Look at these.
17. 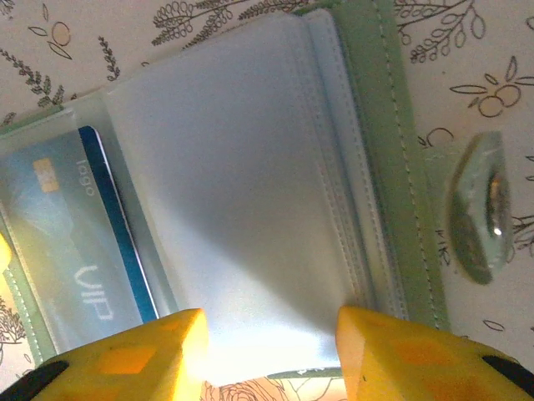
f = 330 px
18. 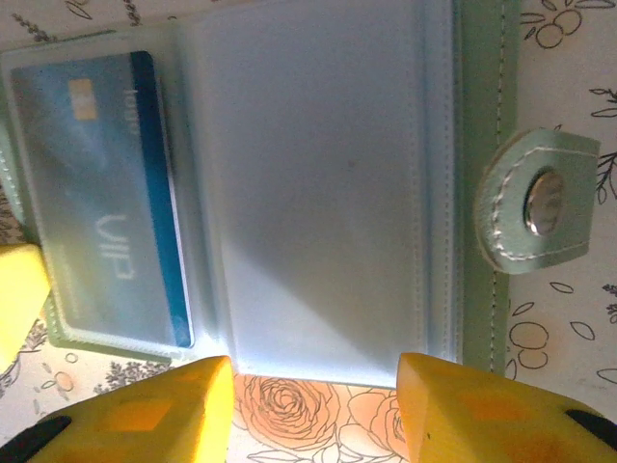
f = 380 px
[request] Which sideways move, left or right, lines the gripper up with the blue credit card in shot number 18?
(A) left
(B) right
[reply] (A)
